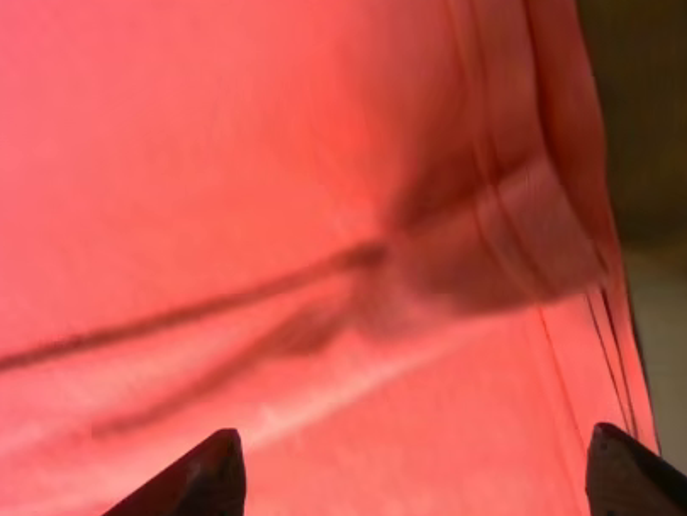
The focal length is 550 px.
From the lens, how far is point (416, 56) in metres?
0.145

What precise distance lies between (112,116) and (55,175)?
0.097 ft

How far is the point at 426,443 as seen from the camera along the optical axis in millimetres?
159

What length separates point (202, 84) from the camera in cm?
17.0

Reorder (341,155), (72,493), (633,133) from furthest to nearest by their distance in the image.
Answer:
1. (72,493)
2. (341,155)
3. (633,133)

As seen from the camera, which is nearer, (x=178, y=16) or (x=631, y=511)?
(x=631, y=511)

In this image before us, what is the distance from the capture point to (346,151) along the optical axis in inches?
6.16

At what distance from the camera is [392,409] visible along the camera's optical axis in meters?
0.162

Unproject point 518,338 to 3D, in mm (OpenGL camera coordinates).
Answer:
(48, -22, -147)

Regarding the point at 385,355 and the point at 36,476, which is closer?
the point at 385,355

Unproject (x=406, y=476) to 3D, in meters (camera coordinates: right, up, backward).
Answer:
(0.019, -0.066, -0.163)

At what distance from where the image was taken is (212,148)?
0.563 ft

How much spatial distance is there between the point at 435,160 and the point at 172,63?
86 millimetres

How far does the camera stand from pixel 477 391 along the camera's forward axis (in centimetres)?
15.2

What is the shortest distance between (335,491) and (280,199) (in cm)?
9.1

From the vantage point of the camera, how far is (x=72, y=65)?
18.5 centimetres

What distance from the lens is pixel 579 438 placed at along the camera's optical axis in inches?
5.68

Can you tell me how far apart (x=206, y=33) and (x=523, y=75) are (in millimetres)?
93

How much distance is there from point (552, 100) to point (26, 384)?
0.648ft

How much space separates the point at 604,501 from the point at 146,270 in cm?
15.0

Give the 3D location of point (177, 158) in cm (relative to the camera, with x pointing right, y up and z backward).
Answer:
(-5.0, 3.0, -17.6)

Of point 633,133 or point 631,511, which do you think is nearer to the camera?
point 631,511

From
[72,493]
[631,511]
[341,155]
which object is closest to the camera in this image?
[631,511]
